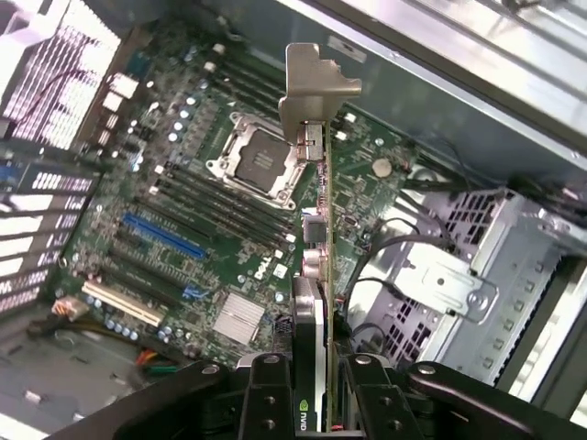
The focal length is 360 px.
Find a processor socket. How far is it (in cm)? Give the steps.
Location: (258, 164)
Edges: (226, 143), (299, 177)
Size in pixels = sqrt((299 - 226)^2 + (177 - 143)^2) = 81 px
Real size ≈ 8.3 cm
Distance from the camera = focal length * real size / size in pixels = 360 * 8.3 / 81 = 36.9 cm
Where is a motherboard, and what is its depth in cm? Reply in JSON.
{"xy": [182, 257], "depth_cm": 38.0}
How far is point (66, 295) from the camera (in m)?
0.38
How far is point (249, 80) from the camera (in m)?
0.37
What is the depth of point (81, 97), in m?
0.38
